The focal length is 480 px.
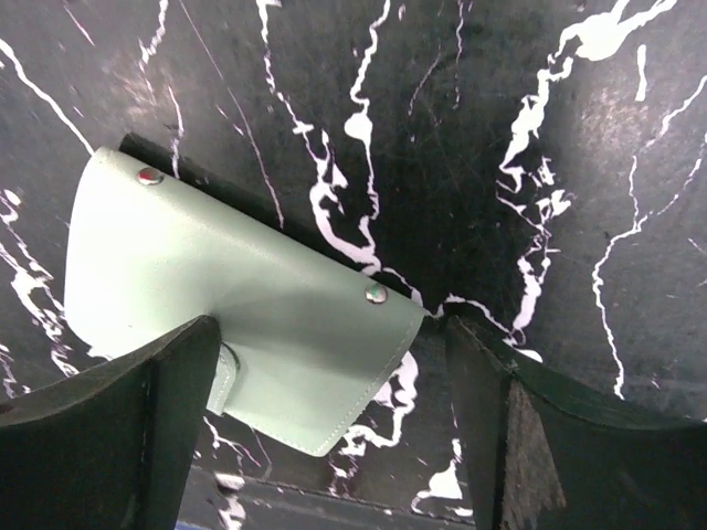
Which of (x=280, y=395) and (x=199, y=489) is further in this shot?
(x=199, y=489)

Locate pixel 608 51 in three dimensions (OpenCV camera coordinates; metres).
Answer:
(0.054, -0.045, 0.101)

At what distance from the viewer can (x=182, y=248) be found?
0.137 metres

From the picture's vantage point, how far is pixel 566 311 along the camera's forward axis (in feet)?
0.458

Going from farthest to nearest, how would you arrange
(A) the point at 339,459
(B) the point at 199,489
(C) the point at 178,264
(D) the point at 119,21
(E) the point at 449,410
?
(B) the point at 199,489
(A) the point at 339,459
(E) the point at 449,410
(C) the point at 178,264
(D) the point at 119,21

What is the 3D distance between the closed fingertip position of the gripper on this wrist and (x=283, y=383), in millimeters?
25

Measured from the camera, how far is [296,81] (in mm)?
119

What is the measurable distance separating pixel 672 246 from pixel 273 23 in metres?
0.114

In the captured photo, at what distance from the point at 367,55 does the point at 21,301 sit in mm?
171

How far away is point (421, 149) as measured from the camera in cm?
12.2

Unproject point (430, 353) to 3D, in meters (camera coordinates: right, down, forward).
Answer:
(0.026, 0.030, 0.160)

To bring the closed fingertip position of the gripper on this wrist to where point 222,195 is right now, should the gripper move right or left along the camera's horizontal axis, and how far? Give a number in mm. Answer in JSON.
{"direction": "left", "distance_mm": 31}

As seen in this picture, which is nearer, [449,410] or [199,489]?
[449,410]

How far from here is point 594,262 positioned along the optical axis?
12.9 cm

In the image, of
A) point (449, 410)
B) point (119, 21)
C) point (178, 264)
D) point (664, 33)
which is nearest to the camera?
point (664, 33)

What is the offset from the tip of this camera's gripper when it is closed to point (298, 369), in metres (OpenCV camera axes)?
(-0.009, 0.014, 0.002)

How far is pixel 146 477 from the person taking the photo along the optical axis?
93mm

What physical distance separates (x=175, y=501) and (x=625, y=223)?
0.129 meters

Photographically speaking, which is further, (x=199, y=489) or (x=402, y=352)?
(x=199, y=489)

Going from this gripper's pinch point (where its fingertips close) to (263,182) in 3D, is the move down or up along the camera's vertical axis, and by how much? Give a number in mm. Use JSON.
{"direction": "up", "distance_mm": 43}

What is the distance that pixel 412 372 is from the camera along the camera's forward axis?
167 mm

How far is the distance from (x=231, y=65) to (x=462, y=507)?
19.6 centimetres

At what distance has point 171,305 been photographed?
147 mm

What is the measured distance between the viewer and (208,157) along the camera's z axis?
5.35 inches

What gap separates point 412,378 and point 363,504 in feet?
0.303

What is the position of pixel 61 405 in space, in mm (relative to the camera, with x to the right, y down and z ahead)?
(-47, 22, 75)
